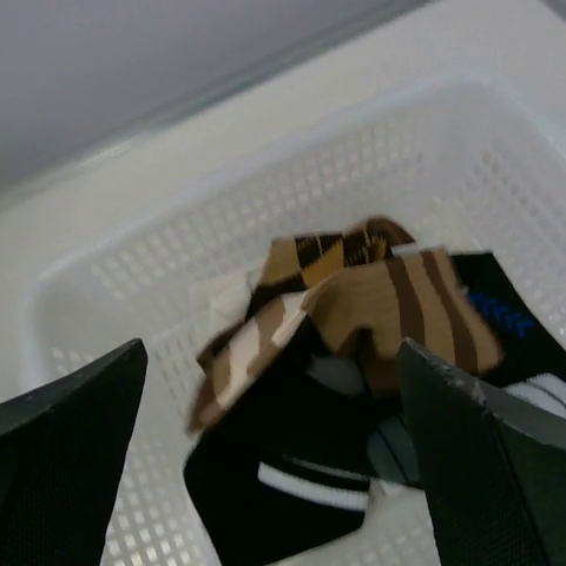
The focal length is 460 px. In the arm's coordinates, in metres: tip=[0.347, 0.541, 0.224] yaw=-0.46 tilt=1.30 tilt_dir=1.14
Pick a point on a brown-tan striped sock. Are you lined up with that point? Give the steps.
Brown-tan striped sock: pixel (367, 307)
Going straight down, the gripper lands at: (297, 421)
Gap right in the image ≈ 0.041 m
Gap up in the image ≈ 0.048 m
Image right, in the arm's axes = (cos(yaw), sin(yaw)) = (cos(-0.46), sin(-0.46)) = (0.896, -0.444)
Image up, in the arm's axes = (-sin(yaw), cos(yaw)) = (0.444, 0.896)
Move = gap right × image right + gap up × image up = 0.041 × (0.896, -0.444) + 0.048 × (0.444, 0.896) = (0.058, 0.025) m
New position = tip + move = (0.347, 0.541) + (0.058, 0.025) = (0.405, 0.566) m
Distance to move = √(0.058² + 0.025²) = 0.063 m
Lined up (within 0.02 m)? 0.063 ≥ 0.02, so no
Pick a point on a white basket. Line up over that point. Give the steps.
White basket: pixel (448, 156)
Going straight down, the gripper lands at: (297, 421)
Gap right in the image ≈ 0.113 m
Gap up in the image ≈ 0.183 m
Image right, in the arm's axes = (cos(yaw), sin(yaw)) = (cos(-0.46), sin(-0.46)) = (0.896, -0.444)
Image up, in the arm's axes = (-sin(yaw), cos(yaw)) = (0.444, 0.896)
Move = gap right × image right + gap up × image up = 0.113 × (0.896, -0.444) + 0.183 × (0.444, 0.896) = (0.182, 0.114) m
New position = tip + move = (0.347, 0.541) + (0.182, 0.114) = (0.529, 0.655) m
Distance to move = √(0.182² + 0.114²) = 0.215 m
Already lined up (within 0.02 m)? 0.215 ≥ 0.02, so no
